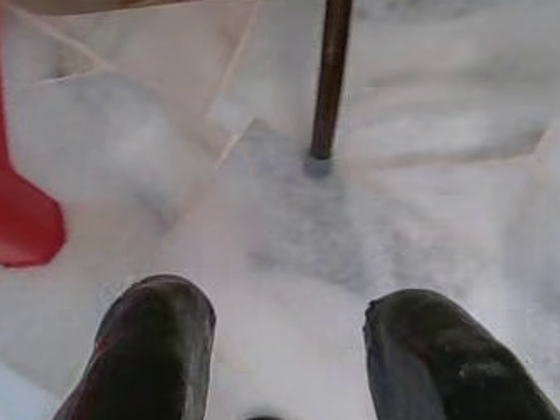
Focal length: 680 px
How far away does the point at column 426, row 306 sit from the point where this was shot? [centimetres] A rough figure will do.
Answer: 9 centimetres
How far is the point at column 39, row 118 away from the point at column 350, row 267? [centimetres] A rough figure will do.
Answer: 35 centimetres
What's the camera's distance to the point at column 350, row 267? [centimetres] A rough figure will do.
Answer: 65 centimetres
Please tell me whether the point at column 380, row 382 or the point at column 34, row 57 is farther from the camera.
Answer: the point at column 34, row 57
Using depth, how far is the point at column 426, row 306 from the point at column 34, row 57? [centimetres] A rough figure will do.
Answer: 69 centimetres
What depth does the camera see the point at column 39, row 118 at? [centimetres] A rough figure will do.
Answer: 69 centimetres
